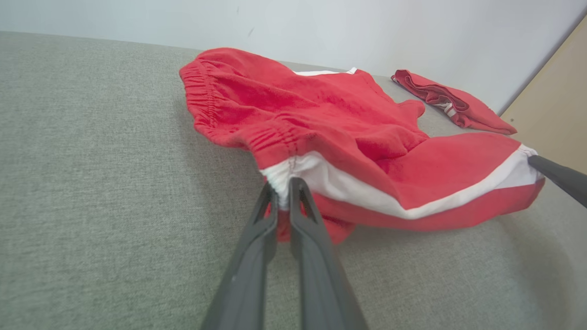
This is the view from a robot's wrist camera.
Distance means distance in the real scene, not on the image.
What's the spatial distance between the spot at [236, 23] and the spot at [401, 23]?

44.2 centimetres

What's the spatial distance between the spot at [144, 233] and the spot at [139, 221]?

0.8 centimetres

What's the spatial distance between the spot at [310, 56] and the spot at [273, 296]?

61.8 centimetres

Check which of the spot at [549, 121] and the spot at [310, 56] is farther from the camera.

the spot at [549, 121]

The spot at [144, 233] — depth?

13.3 centimetres

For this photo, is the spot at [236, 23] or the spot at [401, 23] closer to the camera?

the spot at [236, 23]

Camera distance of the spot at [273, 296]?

13.4 centimetres

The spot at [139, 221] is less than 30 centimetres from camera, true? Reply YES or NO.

YES

